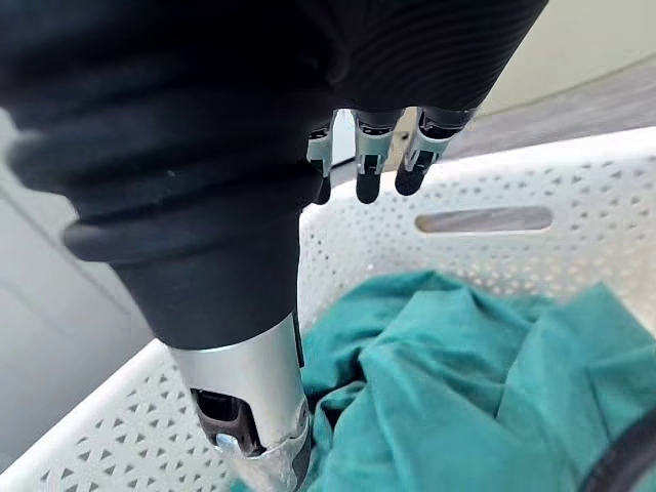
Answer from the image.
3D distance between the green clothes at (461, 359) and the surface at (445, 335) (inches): 0.6
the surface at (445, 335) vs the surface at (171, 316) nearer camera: surface at (171, 316)
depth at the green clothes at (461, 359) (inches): 6.6
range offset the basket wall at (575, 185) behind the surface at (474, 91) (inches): 3.5
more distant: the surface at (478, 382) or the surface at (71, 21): surface at (478, 382)
